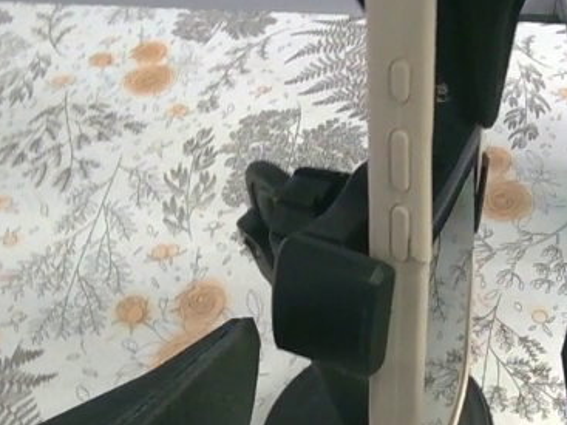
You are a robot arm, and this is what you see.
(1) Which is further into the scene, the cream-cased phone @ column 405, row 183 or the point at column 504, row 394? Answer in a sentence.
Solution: My answer is the point at column 504, row 394.
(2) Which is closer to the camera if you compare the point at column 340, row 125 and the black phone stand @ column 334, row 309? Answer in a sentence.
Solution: That would be the black phone stand @ column 334, row 309.
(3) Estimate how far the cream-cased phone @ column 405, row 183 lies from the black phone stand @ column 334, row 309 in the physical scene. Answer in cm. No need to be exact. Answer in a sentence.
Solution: They're about 3 centimetres apart.
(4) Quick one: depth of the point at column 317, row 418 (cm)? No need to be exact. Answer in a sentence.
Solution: The camera is 32 centimetres from the point at column 317, row 418.
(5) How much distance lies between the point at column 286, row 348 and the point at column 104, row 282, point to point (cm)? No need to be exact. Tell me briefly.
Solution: approx 31 centimetres
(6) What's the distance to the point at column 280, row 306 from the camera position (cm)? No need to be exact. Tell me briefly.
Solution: Around 13 centimetres.
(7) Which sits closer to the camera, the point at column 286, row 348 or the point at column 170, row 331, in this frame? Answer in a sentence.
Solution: The point at column 286, row 348 is the nearer one.
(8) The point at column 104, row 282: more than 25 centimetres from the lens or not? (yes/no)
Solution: Yes
